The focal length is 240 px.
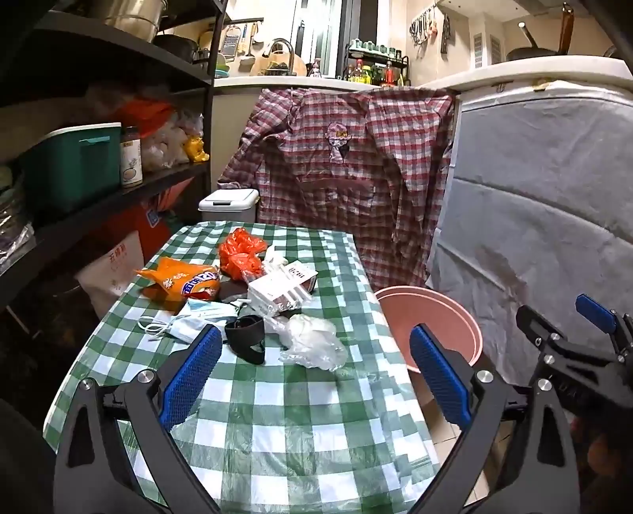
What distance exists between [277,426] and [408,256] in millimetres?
688

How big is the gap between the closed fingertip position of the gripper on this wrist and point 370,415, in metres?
0.180

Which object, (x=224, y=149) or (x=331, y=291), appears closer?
(x=331, y=291)

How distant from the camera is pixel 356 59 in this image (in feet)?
3.658

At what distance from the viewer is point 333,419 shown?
0.220 m

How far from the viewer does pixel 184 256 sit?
49.4 cm

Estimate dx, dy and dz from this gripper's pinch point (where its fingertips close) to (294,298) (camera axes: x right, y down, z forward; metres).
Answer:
(-0.032, 0.024, 0.219)

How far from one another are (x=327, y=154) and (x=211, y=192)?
0.531m

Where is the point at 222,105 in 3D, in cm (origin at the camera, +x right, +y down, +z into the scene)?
(-39.4, -63.2, 81.4)

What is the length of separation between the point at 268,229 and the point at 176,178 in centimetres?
35.2

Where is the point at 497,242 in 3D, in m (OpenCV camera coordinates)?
(0.380, -0.032, 0.411)

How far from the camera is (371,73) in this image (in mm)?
1158

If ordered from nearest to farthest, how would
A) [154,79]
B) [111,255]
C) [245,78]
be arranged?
[111,255], [154,79], [245,78]

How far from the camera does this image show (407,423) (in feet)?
0.689

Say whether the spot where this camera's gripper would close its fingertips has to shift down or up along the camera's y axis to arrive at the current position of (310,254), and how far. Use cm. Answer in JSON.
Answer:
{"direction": "up", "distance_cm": 4.2}

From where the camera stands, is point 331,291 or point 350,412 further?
point 331,291

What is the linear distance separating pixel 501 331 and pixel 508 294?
0.075 m

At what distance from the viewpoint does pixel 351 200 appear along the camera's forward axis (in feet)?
2.847

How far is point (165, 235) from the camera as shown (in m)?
0.716

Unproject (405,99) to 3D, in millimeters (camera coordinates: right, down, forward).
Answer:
(284, -505, 623)

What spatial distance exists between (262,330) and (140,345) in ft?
0.613

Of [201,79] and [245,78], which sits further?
[245,78]

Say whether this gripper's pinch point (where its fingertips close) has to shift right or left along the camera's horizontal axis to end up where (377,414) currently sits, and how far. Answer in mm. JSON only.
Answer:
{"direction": "right", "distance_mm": 68}

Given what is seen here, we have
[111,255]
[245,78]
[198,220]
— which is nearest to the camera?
[111,255]

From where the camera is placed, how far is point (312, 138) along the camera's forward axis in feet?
2.806

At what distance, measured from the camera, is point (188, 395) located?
0.071 m

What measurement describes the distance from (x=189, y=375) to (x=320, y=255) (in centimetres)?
48.4
